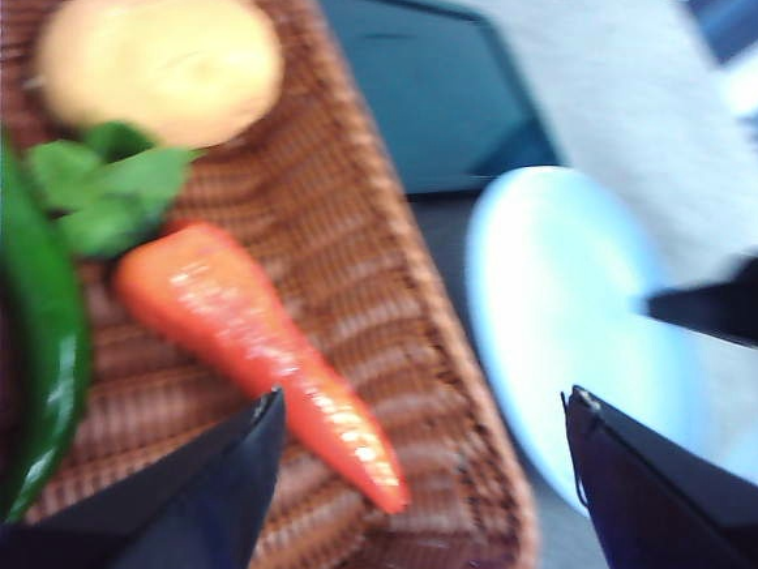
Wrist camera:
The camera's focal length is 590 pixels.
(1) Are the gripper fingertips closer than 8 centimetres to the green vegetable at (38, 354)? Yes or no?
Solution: no
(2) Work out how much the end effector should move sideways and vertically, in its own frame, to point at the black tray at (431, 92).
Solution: right: 0.2 centimetres, up: 5.4 centimetres
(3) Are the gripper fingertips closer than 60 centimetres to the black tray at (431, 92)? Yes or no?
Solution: yes
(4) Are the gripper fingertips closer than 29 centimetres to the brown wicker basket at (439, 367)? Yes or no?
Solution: yes
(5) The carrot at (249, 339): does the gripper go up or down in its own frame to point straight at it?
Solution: down
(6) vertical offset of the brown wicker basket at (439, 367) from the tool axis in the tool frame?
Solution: down: 4.7 centimetres
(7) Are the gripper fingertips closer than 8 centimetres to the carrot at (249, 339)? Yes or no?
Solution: no
